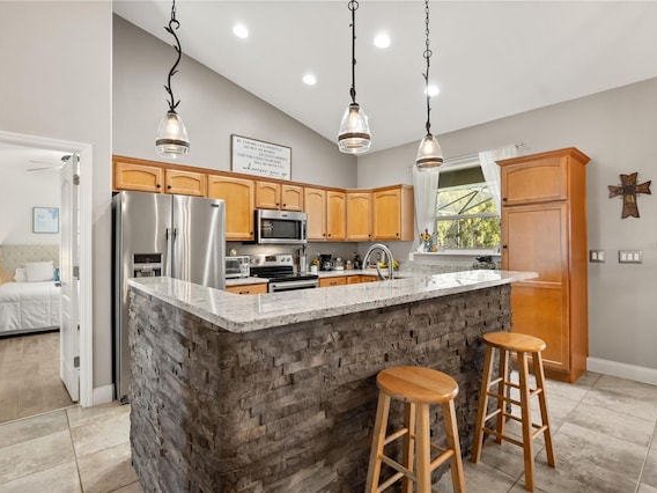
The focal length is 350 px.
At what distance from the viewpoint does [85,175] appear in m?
2.80

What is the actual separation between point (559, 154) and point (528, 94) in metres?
0.90

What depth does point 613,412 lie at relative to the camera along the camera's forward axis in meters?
2.79

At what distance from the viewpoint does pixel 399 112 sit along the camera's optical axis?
4567mm

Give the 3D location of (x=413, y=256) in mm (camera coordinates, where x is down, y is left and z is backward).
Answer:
(145, -1234, -5172)

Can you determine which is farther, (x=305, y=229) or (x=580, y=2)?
(x=305, y=229)

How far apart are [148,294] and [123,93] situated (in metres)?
3.03

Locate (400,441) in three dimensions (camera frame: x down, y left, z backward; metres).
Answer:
(0.97, -0.36, -1.76)

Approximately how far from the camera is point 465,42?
3288 mm

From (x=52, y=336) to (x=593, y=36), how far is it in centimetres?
719

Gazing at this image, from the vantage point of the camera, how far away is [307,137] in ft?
17.6

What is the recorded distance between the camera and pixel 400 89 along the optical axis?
162 inches

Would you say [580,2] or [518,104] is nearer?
[580,2]

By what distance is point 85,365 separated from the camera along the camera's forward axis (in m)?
2.79

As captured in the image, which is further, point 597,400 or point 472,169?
point 472,169

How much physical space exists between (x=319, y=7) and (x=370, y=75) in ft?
3.21

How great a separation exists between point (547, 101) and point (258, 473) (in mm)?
4364

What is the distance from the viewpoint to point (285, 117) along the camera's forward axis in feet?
16.8

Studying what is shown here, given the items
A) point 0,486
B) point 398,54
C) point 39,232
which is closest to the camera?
point 0,486

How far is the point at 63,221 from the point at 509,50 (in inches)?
176

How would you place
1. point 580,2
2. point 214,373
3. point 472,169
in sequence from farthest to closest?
1. point 472,169
2. point 580,2
3. point 214,373

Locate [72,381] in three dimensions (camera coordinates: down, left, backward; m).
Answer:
(1.15, 2.18, -2.94)

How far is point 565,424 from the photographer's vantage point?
102 inches
